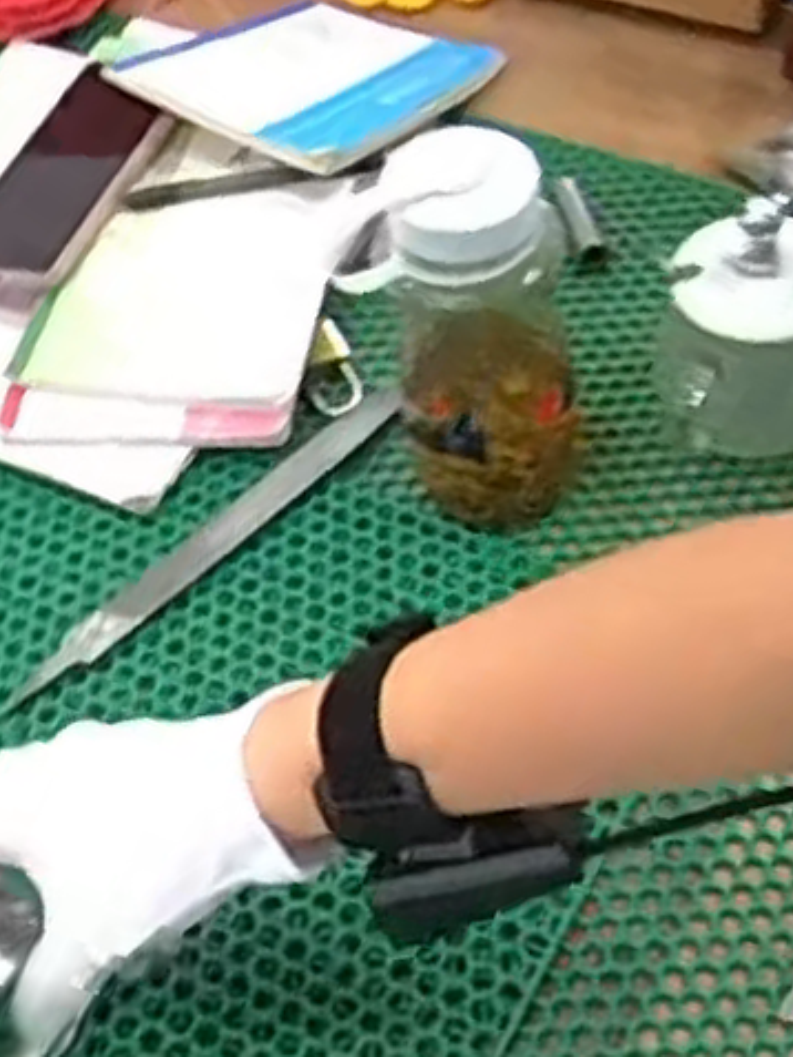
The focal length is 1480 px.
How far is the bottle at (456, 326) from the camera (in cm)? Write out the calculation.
Endpoints: (407, 140), (539, 518)
Real span ≈ 17.2 cm
Apparent span = √((539 - 407)² + (518 - 140)²) = 400 px
Depth = focal length × real span / apparent span = 1480 × 17.2 / 400 = 63.6 cm
